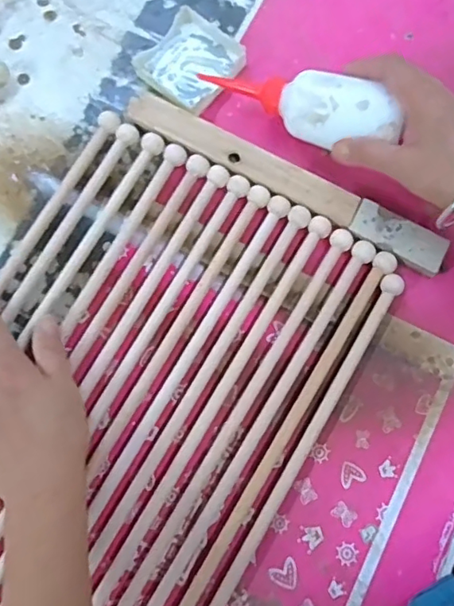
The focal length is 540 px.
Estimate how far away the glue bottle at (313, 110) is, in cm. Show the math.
Edge pixels: (198, 78), (403, 120)
True size ≈ 17.3 cm
Apparent size = √((403 - 198)² + (120 - 78)²) = 209 px
Depth = focal length × true size / apparent size = 540 × 17.3 / 209 = 44.7 cm
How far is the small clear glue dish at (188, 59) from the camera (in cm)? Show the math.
Edge pixels: (219, 28), (159, 93)
True size ≈ 8.0 cm
Apparent size = √((219 - 159)² + (93 - 28)²) = 88 px
Depth = focal length × true size / apparent size = 540 × 8.0 / 88 = 49.1 cm
